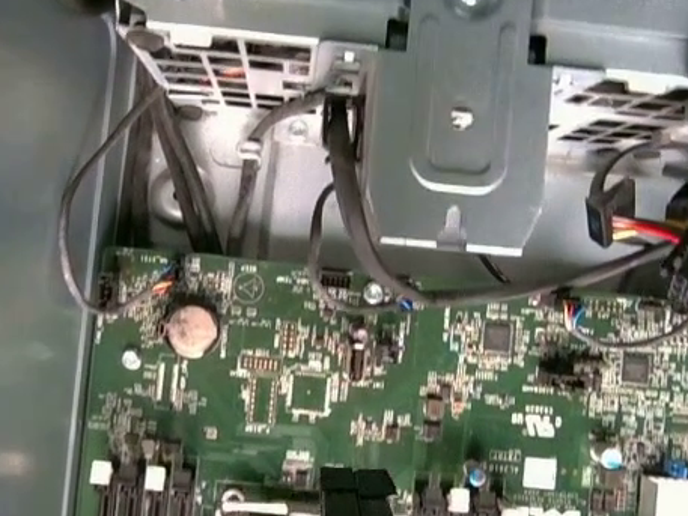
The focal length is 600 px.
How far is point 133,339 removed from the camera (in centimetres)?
23.5

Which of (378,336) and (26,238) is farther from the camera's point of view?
(378,336)

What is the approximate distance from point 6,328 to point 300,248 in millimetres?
123

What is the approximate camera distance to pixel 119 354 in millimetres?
235

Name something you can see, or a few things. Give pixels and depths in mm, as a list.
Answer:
- round coin battery [193, 327]: 231 mm
- grey drive cage [464, 92]: 163 mm

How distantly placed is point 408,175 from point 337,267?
0.318ft

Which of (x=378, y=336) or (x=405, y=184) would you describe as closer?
(x=405, y=184)

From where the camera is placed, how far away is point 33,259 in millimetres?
177

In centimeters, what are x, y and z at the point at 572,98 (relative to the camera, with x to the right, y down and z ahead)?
(7.5, -5.3, 20.0)

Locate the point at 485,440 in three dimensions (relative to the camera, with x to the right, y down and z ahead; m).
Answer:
(0.057, 0.073, 0.248)

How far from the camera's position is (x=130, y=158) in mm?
248

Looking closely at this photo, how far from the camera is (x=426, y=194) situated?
0.162m

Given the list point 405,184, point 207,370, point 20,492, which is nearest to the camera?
point 405,184

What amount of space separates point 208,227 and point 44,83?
9.3 centimetres

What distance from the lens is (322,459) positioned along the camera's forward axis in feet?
0.794

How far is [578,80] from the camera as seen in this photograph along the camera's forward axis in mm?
175

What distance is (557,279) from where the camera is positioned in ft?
0.788

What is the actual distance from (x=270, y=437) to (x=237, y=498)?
0.028 meters
